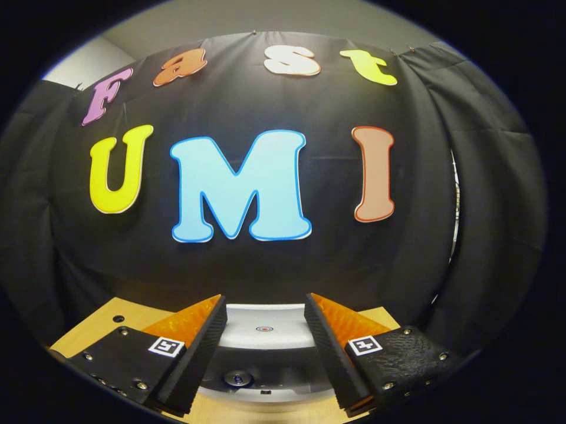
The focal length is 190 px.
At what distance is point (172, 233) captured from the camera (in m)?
0.417

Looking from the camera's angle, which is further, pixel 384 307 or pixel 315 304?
pixel 384 307

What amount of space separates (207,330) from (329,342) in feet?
0.215

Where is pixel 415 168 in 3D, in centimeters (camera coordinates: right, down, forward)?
(42.7, -15.9, 47.5)

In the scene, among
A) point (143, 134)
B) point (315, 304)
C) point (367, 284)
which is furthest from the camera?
point (367, 284)

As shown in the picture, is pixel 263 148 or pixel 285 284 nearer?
pixel 263 148

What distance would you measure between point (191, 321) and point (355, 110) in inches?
23.60

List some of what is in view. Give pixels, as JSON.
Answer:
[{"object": "grey plastic bin lid", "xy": [263, 323]}]

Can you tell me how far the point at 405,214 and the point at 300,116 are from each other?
0.456 metres

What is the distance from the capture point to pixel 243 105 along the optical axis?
1.363 feet

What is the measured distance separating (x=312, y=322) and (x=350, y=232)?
409mm

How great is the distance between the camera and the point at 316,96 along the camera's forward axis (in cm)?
42.8

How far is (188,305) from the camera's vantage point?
484 mm

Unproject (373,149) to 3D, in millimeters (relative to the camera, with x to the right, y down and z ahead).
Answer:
(251, -193, 446)

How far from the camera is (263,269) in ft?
1.515

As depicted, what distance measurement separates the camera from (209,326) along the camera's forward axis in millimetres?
81

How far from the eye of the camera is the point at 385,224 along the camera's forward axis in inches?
19.70

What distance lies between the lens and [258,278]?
0.466 metres
